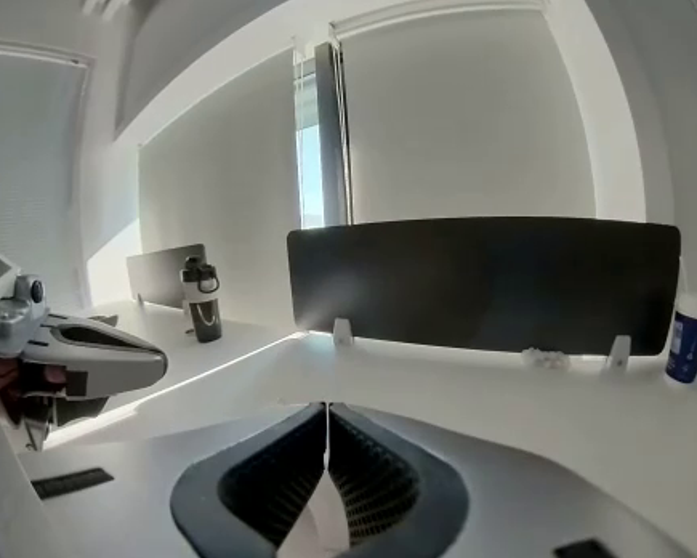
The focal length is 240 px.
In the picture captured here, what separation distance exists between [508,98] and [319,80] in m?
0.613

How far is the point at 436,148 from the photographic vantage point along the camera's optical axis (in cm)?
59.7

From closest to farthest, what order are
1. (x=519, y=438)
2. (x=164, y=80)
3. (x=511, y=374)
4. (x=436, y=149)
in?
(x=519, y=438)
(x=511, y=374)
(x=436, y=149)
(x=164, y=80)

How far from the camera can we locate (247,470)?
0.058 m

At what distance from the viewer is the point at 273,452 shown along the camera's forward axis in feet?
0.225

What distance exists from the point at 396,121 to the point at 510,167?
13.23 inches

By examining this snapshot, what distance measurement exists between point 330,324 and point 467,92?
2.337 ft

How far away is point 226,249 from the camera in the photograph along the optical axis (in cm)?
89.1

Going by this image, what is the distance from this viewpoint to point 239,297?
0.904 meters

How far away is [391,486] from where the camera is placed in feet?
0.216

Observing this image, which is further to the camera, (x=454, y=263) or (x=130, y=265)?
(x=130, y=265)

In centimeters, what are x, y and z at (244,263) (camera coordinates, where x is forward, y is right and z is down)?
(86.5, -39.5, -5.8)

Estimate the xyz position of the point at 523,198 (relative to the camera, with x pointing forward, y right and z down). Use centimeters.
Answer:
(53.5, 45.0, -20.6)

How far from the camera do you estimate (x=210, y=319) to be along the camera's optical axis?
53.1 centimetres

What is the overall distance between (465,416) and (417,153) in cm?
62.9

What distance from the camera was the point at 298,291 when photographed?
543 millimetres

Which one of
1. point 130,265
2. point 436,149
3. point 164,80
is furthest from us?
point 130,265

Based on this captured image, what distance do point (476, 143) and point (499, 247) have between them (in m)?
0.373

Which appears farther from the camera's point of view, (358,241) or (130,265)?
(130,265)

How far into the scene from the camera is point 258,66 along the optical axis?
70.6 centimetres

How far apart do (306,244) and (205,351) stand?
0.338 metres

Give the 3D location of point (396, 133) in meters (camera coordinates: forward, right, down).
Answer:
(0.629, 0.142, -0.415)

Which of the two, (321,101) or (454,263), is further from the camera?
(321,101)
